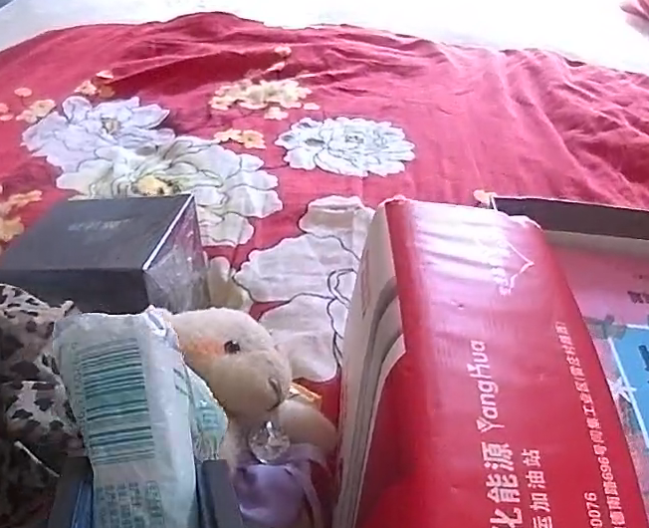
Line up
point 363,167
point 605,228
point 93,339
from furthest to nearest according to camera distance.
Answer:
point 363,167 > point 605,228 > point 93,339

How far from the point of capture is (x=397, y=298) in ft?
0.599

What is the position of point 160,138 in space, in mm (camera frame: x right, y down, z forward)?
(-129, -103, 481)

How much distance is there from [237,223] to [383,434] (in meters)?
0.234

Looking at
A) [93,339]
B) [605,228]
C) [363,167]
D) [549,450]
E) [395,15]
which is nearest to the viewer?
[93,339]

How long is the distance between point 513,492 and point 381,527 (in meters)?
0.031

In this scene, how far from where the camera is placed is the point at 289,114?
1.687 feet

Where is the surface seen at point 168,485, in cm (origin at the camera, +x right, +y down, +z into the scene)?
(-2.7, 4.0, 10.3)

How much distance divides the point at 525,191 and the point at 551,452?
12.22 inches

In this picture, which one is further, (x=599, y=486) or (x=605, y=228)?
(x=605, y=228)

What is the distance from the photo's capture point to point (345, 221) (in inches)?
14.13

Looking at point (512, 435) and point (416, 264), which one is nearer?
point (512, 435)

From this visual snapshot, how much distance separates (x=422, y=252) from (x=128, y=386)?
0.115m

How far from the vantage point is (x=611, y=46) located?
0.789 metres

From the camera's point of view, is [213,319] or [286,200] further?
[286,200]

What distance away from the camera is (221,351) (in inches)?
7.66

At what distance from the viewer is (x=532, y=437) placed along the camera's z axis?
14.2 cm

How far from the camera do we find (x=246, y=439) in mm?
191

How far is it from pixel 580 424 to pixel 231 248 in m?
0.239

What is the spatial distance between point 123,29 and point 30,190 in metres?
0.366

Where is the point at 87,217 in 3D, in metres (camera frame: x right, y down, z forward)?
(-0.108, -0.022, 0.268)

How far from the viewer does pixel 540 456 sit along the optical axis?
0.138 metres

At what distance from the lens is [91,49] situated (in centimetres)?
63.2
